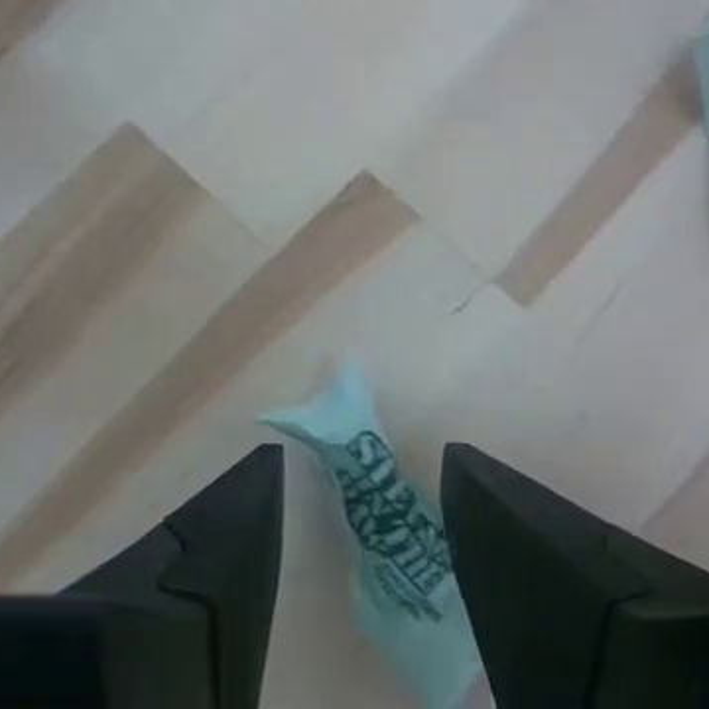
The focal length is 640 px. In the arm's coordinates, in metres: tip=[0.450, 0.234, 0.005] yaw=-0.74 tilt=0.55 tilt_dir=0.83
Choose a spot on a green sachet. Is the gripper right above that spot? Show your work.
Green sachet: at (385, 515)
Spot straight below the gripper: (361, 467)
Error right in the image ≈ 0.005 m
Error up in the image ≈ -0.008 m
Image right, in the arm's axes = (cos(yaw), sin(yaw)) = (cos(-0.74), sin(-0.74)) = (0.738, -0.674)
Image up, in the arm's axes = (-sin(yaw), cos(yaw)) = (0.674, 0.738)
Move = error right × image right + error up × image up = 0.005 × (0.738, -0.674) + (-0.008) × (0.674, 0.738) = (-0.002, -0.009) m
Goal = tip + move = (0.450, 0.234) + (-0.002, -0.009) = (0.448, 0.225) m
Distance to move = √((-0.002)² + (-0.009)²) = 0.009 m
Lined up (within 0.02 m)? 0.009 < 0.02, so yes
